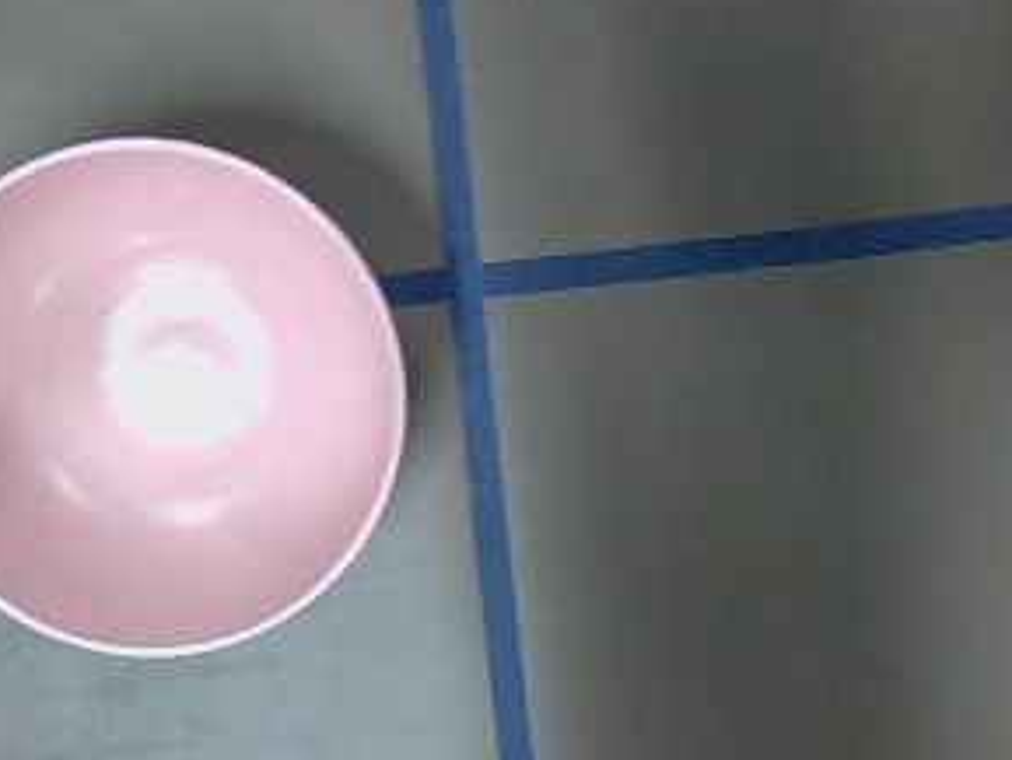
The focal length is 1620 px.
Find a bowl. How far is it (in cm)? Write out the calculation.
Pixel: (148, 411)
Edge pixels: (145, 141), (145, 653)
Size in the image = 653 - 141 = 512 px
Actual size ≈ 13.3 cm
Depth = focal length × actual size / size in the image = 1620 × 13.3 / 512 = 42.1 cm
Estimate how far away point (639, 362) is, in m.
0.46
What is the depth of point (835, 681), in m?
0.47
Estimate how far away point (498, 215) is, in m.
0.46
